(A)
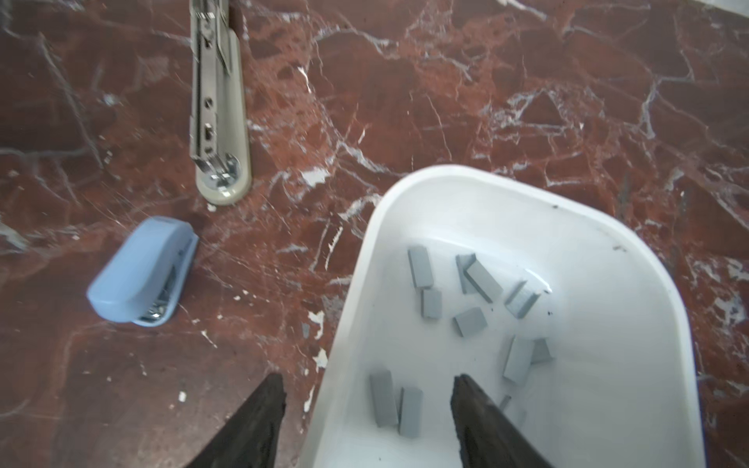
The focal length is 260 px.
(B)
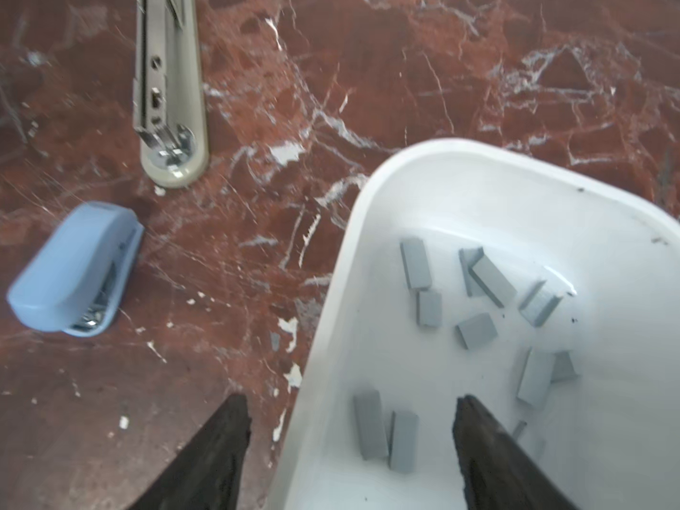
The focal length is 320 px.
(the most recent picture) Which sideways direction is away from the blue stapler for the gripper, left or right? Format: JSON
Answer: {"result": "right"}
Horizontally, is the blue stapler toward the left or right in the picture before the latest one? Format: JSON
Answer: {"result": "left"}
